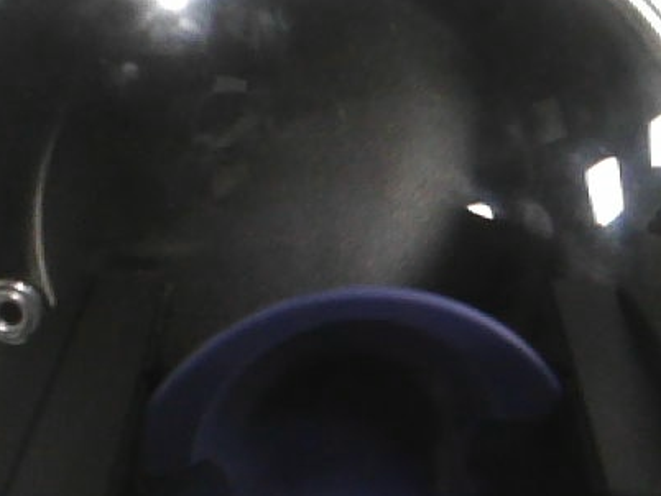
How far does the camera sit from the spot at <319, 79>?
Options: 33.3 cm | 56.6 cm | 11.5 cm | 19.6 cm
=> 19.6 cm
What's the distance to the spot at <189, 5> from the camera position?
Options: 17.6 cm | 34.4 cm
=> 17.6 cm
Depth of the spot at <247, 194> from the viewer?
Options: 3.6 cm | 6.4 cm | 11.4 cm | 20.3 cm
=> 20.3 cm
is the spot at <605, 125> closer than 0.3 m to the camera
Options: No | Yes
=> Yes
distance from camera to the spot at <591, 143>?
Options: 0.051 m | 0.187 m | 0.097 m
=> 0.187 m
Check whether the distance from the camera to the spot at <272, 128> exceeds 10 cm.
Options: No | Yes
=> Yes
